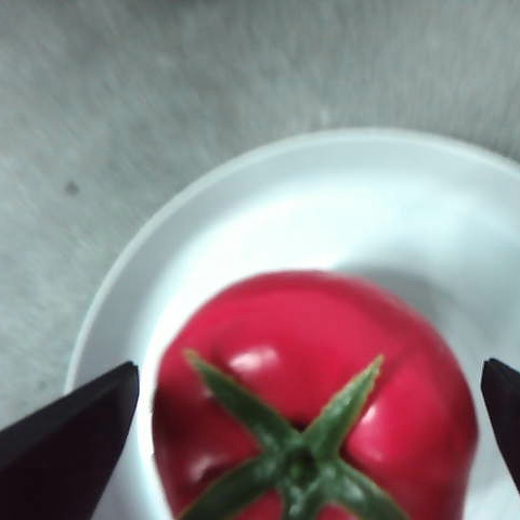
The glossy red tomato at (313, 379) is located 1 in from the end effector's fingertips.
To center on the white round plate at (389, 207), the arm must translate right.
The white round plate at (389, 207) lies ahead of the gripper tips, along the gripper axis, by 2 in.
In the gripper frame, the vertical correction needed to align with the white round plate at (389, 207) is 1 in up.
